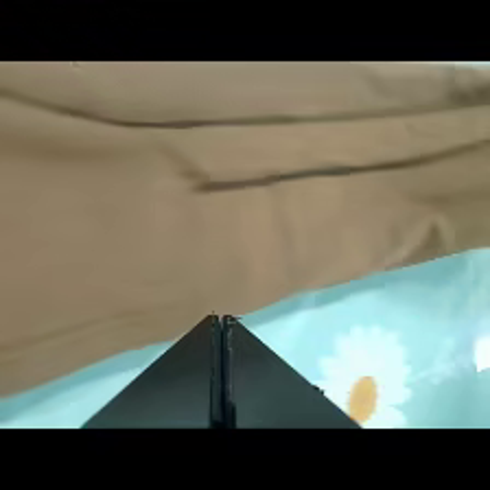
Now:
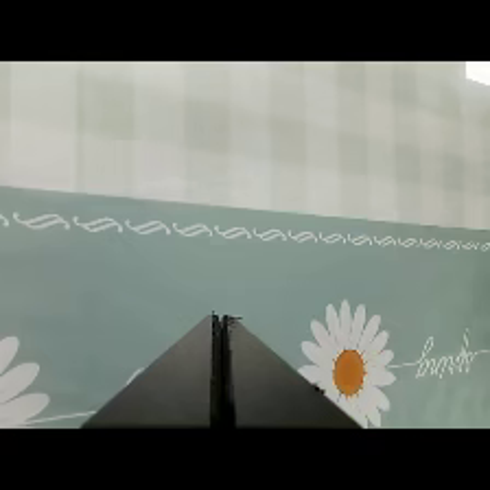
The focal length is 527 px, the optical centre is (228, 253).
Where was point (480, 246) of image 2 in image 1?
out of view
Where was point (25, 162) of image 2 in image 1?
out of view
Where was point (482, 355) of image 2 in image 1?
out of view
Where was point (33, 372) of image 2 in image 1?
out of view
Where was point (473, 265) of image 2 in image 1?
out of view
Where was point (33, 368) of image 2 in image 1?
out of view
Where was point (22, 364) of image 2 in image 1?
out of view
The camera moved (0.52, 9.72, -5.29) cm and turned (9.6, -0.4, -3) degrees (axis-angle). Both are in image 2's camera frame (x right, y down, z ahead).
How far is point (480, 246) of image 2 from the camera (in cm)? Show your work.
Same point in image 1: out of view, so can't triangulate
Estimated depth ≈ 57.9 cm
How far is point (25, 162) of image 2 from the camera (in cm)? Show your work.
Same point in image 1: out of view, so can't triangulate
Estimated depth ≈ 30.6 cm
